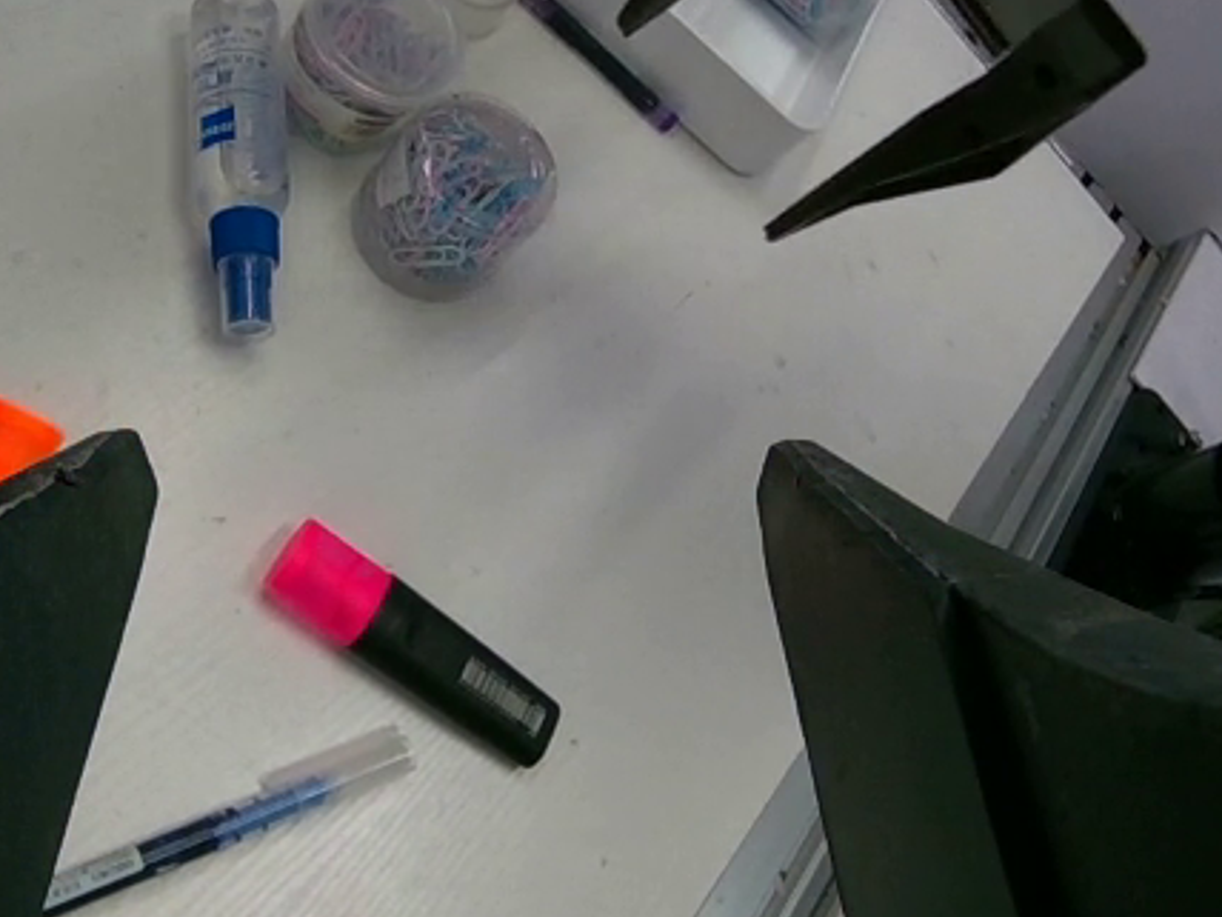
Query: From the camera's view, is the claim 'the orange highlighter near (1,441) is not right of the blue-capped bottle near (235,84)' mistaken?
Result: no
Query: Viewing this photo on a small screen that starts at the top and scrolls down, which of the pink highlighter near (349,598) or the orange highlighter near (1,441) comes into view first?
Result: the orange highlighter
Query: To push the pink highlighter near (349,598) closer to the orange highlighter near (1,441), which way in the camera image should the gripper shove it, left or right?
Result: left
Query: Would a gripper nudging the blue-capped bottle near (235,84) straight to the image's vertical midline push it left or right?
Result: right
